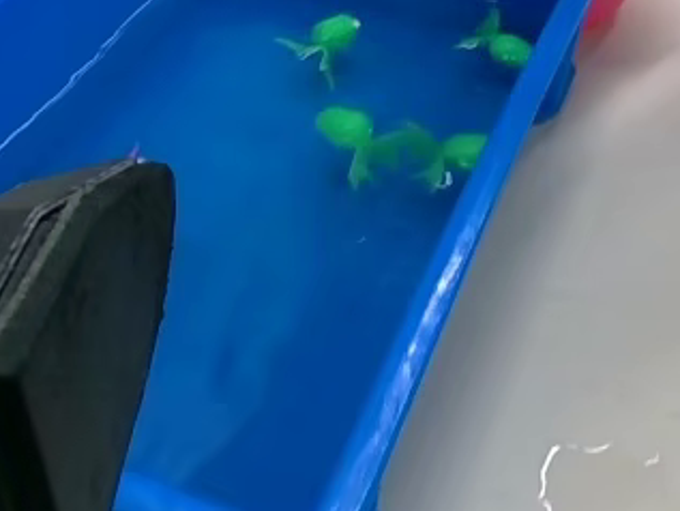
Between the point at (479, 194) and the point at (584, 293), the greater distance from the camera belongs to the point at (584, 293).
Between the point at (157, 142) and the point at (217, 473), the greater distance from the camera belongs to the point at (157, 142).
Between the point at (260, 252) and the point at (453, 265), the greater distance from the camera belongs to the point at (260, 252).
